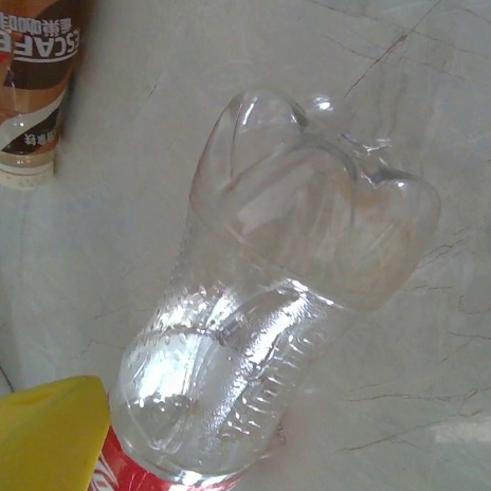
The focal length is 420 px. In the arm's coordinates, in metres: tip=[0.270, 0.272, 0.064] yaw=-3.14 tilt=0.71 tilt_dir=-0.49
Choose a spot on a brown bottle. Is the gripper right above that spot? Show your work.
Brown bottle: at (26, 22)
Going straight down, the gripper lands at: (411, 327)
Error right in the image ≈ -0.168 m
Error up in the image ≈ 0.118 m
Image right, in the arm's axes = (cos(yaw), sin(yaw)) = (cos(-3.14), sin(-3.14)) = (-1.000, -0.002)
Image up, in the arm's axes = (-sin(yaw), cos(yaw)) = (0.002, -1.000)
Move = error right × image right + error up × image up = -0.168 × (-1.000, -0.002) + 0.118 × (0.002, -1.000) = (0.168, -0.118) m
Target = tip + move = (0.270, 0.272) + (0.168, -0.118) = (0.438, 0.154) m
Length of the move = √(0.168² + (-0.118)²) = 0.205 m
Lined up (within 0.02 m)? 0.205 ≥ 0.02, so no
